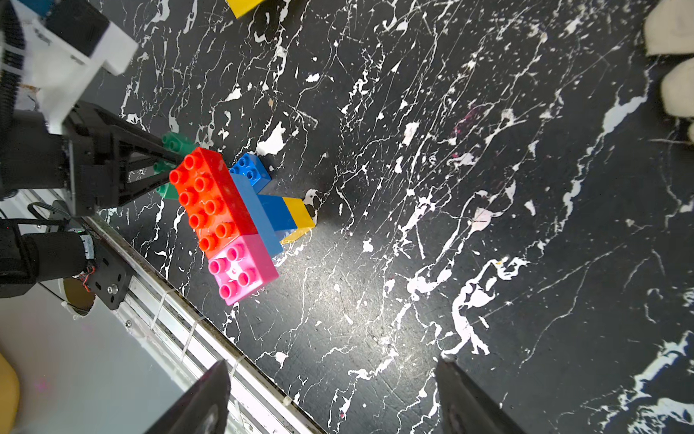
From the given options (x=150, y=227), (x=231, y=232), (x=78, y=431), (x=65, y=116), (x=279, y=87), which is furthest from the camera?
(x=78, y=431)

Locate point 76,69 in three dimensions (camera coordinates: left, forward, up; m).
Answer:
(0.197, 0.183, 0.100)

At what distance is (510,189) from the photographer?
0.218m

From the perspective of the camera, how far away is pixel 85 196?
0.196 meters

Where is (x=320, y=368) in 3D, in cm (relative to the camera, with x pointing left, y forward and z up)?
(2.9, 27.1, -15.0)

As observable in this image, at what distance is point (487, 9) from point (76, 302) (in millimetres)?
651

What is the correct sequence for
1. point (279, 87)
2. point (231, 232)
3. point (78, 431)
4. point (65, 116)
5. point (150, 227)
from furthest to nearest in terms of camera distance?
point (78, 431)
point (150, 227)
point (279, 87)
point (65, 116)
point (231, 232)

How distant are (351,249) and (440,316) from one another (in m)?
0.098

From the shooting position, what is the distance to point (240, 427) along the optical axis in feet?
0.989

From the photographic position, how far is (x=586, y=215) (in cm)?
20.4

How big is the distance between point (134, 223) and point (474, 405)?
0.441m

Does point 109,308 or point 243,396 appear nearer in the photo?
point 243,396

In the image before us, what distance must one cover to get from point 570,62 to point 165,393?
21.62 inches

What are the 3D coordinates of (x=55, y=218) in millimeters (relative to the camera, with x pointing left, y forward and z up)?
(467, 393, -2)

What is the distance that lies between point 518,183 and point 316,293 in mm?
205

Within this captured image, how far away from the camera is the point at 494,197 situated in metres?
0.222

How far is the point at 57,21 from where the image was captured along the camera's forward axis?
0.173m

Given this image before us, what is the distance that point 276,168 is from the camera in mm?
285

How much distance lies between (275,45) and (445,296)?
0.295 meters

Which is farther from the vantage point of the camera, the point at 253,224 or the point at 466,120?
the point at 466,120

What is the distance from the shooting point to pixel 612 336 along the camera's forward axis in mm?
199

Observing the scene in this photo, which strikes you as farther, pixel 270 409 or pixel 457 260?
pixel 270 409

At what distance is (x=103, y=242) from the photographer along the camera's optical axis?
14.45 inches
